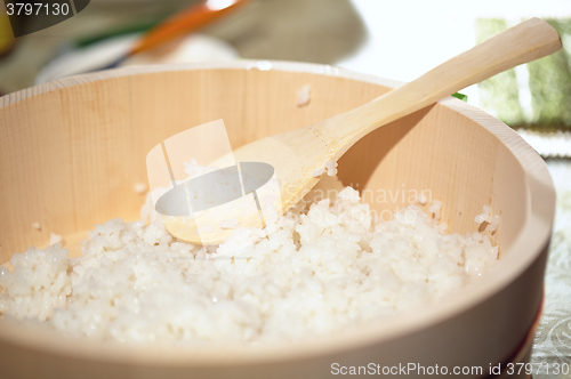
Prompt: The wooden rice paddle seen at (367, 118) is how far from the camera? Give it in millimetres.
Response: About 401 millimetres.

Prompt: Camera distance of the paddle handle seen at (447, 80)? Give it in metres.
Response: About 0.39 metres.

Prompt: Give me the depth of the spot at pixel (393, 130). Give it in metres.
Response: About 0.42 metres.

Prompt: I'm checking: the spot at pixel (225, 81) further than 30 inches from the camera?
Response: No.

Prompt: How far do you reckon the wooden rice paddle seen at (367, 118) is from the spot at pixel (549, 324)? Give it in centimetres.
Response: About 14 centimetres.

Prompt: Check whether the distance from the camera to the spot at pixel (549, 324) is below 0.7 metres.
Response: Yes.

